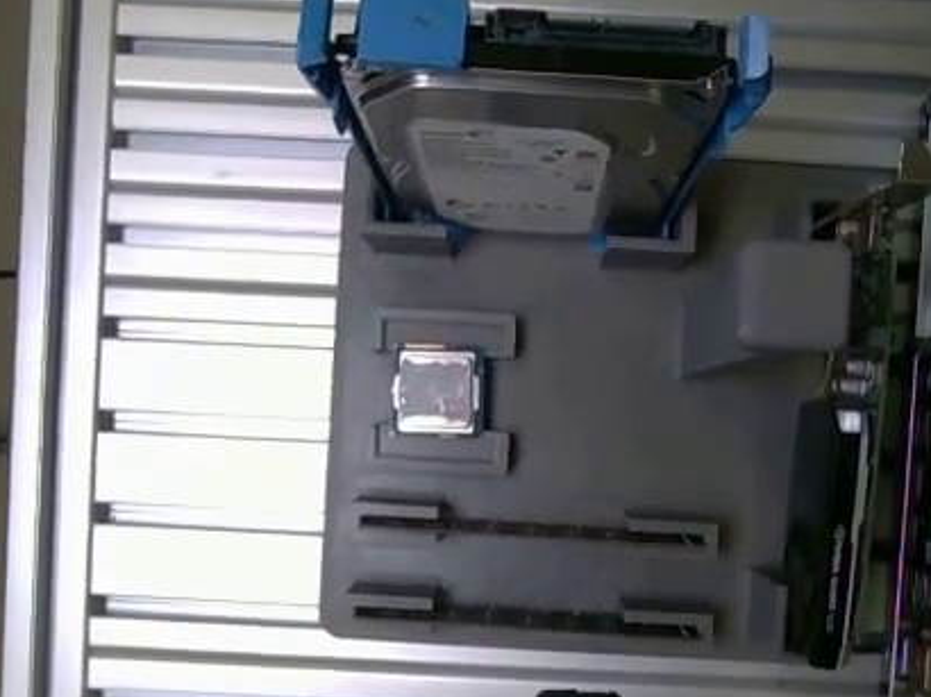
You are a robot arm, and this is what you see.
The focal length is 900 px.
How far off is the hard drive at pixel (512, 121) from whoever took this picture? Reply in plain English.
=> The estimated depth of the hard drive at pixel (512, 121) from the camera is 0.247 m.
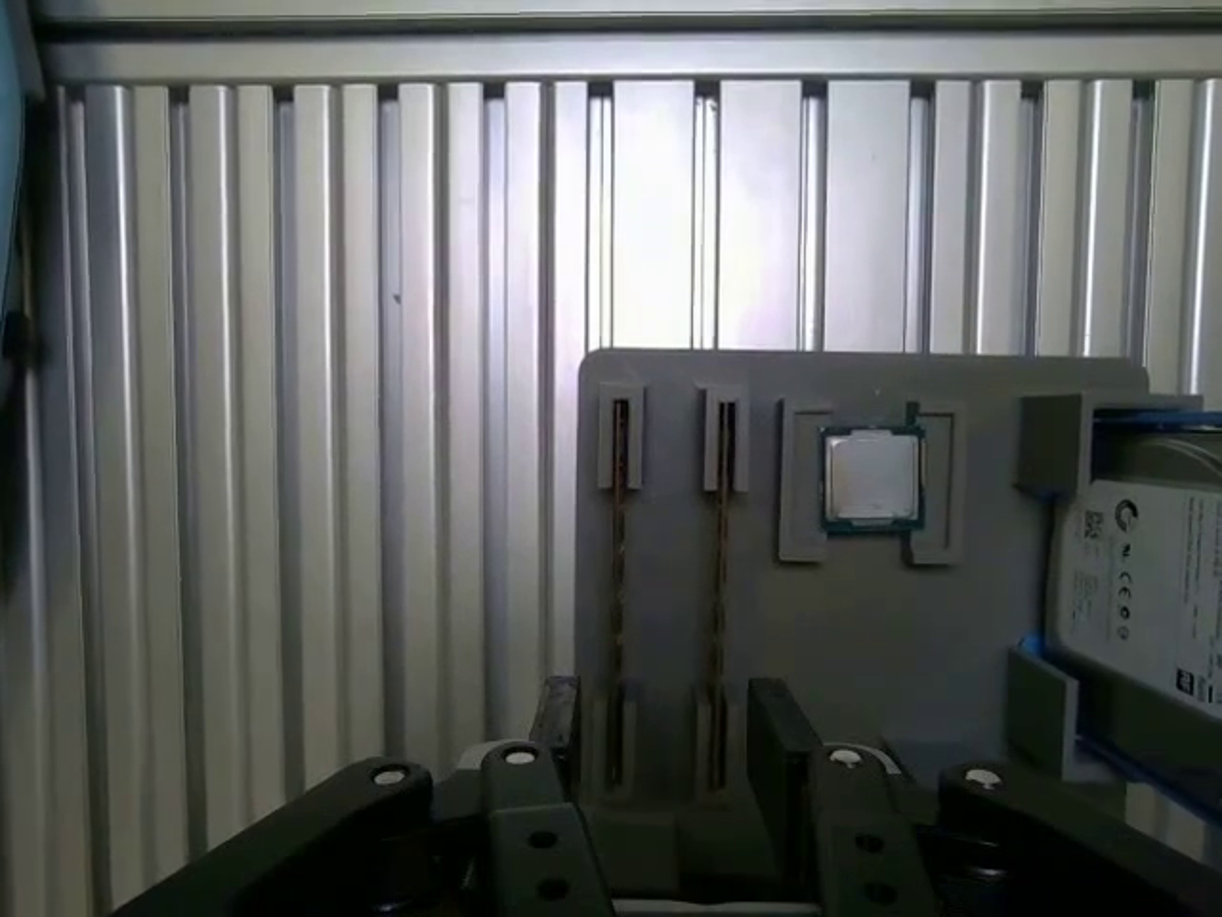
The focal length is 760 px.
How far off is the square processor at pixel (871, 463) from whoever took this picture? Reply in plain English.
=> The estimated depth of the square processor at pixel (871, 463) from the camera is 0.261 m.
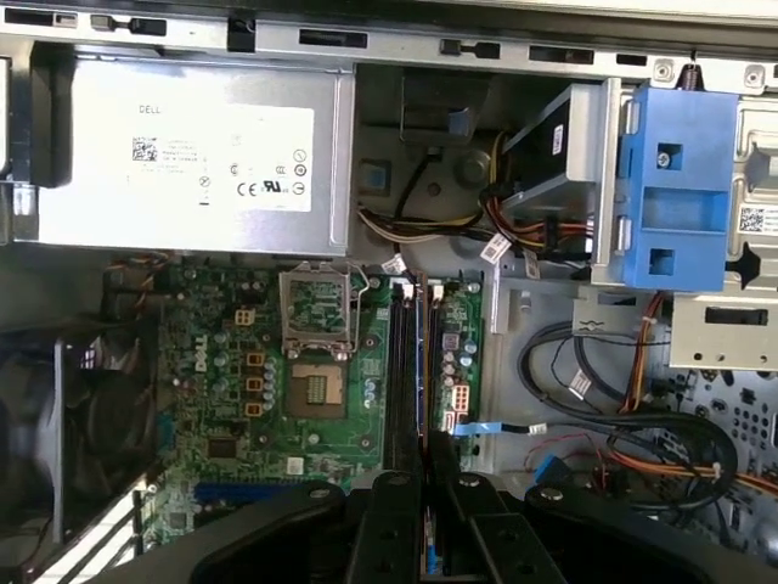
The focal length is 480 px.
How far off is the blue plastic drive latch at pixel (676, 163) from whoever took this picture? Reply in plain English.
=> The estimated depth of the blue plastic drive latch at pixel (676, 163) from the camera is 0.197 m.
